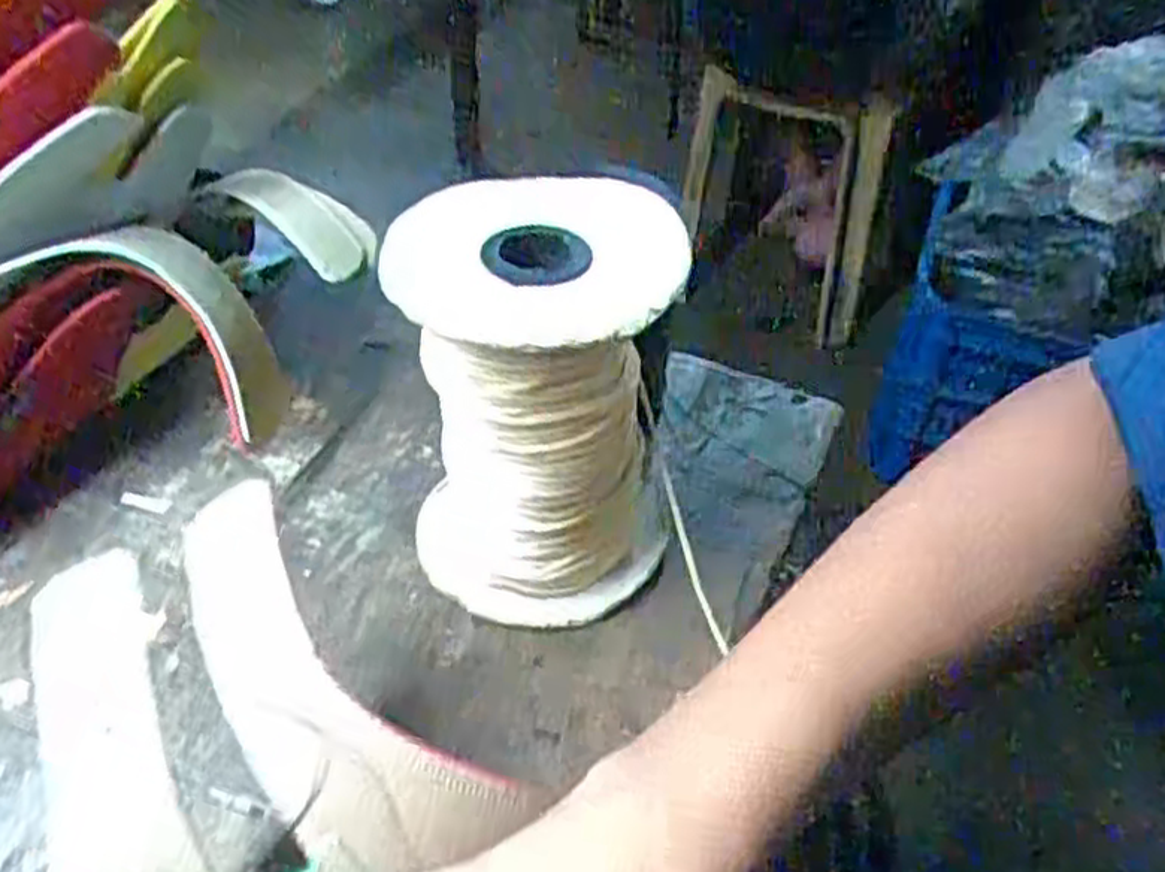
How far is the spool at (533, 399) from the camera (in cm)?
40.9
